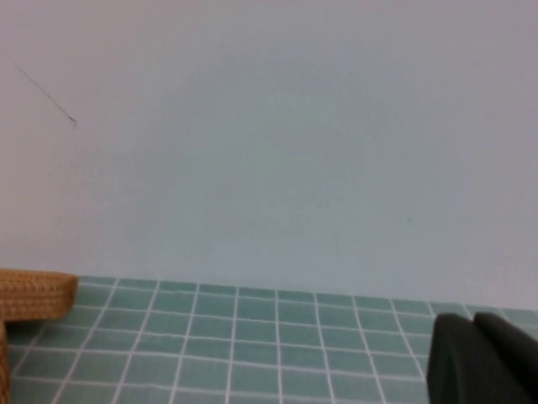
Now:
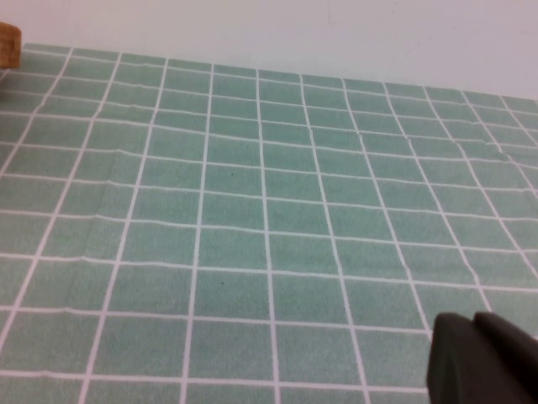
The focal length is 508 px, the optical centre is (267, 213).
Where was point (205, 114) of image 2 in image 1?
[229, 340]
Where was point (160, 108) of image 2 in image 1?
[190, 336]
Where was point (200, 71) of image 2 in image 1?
[226, 295]
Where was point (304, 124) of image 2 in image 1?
[319, 346]
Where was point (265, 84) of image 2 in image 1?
[283, 305]
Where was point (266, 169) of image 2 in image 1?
[283, 397]
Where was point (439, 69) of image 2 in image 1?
[440, 287]
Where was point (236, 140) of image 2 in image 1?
[257, 366]
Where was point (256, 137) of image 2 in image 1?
[275, 363]
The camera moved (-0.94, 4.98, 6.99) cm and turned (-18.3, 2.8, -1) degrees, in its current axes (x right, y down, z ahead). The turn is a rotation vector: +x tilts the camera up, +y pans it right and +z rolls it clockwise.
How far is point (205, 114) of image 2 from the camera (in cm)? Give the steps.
Match in image 1: (229, 340)
Lens distortion: small
With the camera's turn undone = (229, 340) rotated by (18.3, -2.8, 1) degrees = (204, 174)
Shift in y = 174 - 114 = 60 px
Pixels from centre = 174 - 213 = -39 px
Depth = (focal length * move down - pixels from centre * move ahead) / shift = (508 * 4.98 - (-39) * 6.99) / 60 = (2529.84 - (-272.61)) / 60 = 2802.45 / 60 = 46.7 cm
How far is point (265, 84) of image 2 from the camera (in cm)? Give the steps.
Match in image 1: (283, 305)
Lens distortion: small
With the camera's turn undone = (283, 305) rotated by (18.3, -2.8, 1) degrees = (258, 141)
Shift in y = 141 - 84 = 57 px
Pixels from centre = 141 - 213 = -72 px
Depth = (focal length * move down - pixels from centre * move ahead) / shift = (508 * 4.98 - (-72) * 6.99) / 57 = (2529.84 - (-503.28)) / 57 = 3033.12 / 57 = 53.2 cm
